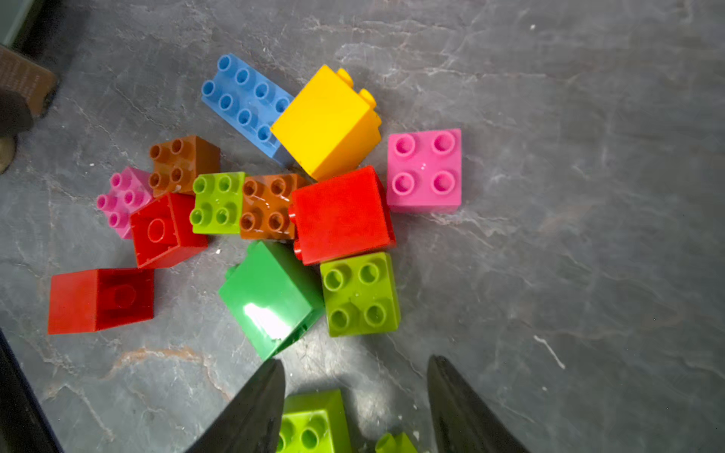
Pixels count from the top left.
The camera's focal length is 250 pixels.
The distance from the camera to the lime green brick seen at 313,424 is 113 millimetres.
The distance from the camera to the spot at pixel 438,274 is 123 millimetres.
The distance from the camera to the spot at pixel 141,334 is 167 millimetres.
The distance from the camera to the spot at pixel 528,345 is 110 millimetres.
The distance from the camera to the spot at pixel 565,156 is 115 millimetres.
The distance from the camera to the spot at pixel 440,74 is 134 millimetres.
